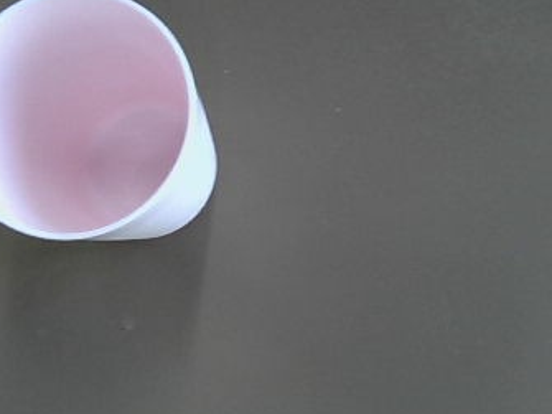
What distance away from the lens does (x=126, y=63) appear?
0.273 m

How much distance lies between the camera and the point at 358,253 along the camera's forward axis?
0.290 meters

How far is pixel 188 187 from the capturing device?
0.249 metres

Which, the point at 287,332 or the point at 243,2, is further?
the point at 243,2

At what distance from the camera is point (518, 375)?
27.6 cm

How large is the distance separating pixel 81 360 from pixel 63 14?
0.439 feet

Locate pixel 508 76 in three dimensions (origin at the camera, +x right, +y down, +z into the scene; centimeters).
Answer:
(8.8, -4.9, 29.4)

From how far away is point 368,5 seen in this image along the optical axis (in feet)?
1.001

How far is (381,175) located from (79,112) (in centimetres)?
11.8

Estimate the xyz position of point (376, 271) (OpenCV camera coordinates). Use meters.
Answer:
(0.038, 0.024, 0.288)

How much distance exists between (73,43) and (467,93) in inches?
5.75

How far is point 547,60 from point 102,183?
0.179 m

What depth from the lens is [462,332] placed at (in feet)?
0.921

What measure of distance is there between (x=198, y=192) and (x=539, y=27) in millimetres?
144

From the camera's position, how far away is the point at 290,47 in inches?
12.08

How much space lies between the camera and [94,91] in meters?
0.290

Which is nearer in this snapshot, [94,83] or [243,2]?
[94,83]

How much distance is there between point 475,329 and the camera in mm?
280

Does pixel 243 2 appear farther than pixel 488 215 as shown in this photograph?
Yes

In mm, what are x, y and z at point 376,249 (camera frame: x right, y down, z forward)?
(38, 16, 290)

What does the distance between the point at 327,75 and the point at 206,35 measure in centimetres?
5.2
